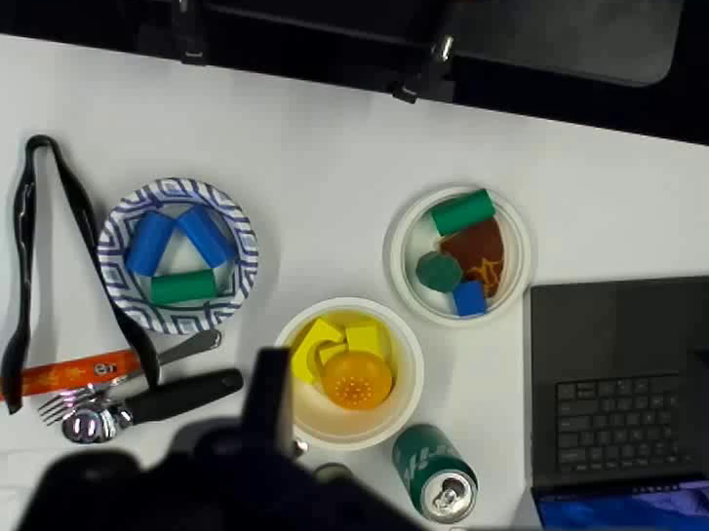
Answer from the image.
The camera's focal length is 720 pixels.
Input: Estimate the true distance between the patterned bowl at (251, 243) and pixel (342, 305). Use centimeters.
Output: 10.8 cm
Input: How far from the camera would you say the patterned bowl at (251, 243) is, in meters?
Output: 0.692 m
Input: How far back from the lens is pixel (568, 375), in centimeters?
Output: 78.7 cm
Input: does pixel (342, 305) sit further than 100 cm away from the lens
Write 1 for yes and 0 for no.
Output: 0
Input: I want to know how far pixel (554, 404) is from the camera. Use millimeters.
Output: 788 mm
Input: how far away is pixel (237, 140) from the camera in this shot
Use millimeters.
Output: 719 mm
